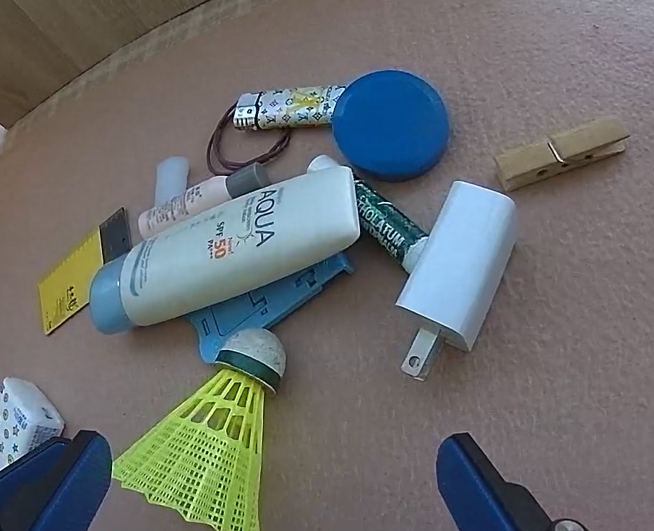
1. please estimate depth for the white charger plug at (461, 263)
12.9 centimetres.
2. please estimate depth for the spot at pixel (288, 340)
18.1 centimetres.
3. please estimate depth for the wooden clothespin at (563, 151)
14.9 centimetres.
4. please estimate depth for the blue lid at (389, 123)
17.8 centimetres.
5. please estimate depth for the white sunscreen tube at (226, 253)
16.8 centimetres.
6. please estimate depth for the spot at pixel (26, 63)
35.9 centimetres.
